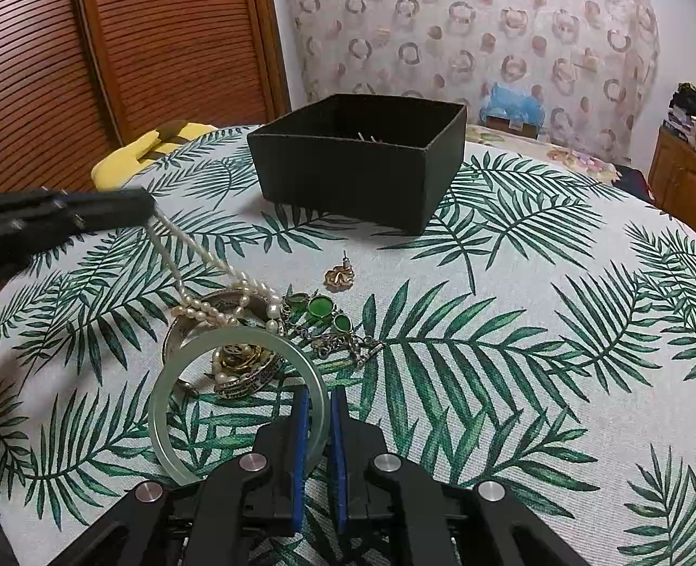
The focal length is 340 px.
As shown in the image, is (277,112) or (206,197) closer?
(206,197)

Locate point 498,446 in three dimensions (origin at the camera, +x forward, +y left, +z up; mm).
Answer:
(106, -58, -60)

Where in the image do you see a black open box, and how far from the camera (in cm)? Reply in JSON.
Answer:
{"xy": [354, 158], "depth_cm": 18.8}

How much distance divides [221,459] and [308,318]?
78 millimetres

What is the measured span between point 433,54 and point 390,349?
2.111 meters

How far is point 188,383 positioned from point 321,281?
8.6cm

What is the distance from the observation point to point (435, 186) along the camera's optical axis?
0.201m

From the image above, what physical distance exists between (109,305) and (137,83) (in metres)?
0.901

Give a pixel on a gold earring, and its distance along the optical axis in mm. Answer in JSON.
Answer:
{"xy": [340, 276], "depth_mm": 179}

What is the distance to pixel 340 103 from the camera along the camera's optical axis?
11.30 inches

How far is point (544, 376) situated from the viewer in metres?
0.126

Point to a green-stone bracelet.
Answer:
(321,310)

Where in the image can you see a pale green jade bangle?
(169,384)

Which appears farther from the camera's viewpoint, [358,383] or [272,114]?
[272,114]

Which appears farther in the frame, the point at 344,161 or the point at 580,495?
the point at 344,161

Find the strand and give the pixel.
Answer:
(213, 261)

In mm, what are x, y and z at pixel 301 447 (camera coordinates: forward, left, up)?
(82, 12, -44)

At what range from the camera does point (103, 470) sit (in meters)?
0.100

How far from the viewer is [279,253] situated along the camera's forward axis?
199mm

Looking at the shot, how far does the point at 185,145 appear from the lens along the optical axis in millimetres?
418

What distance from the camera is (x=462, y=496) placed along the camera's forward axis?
6.6cm

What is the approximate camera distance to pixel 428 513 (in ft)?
0.189
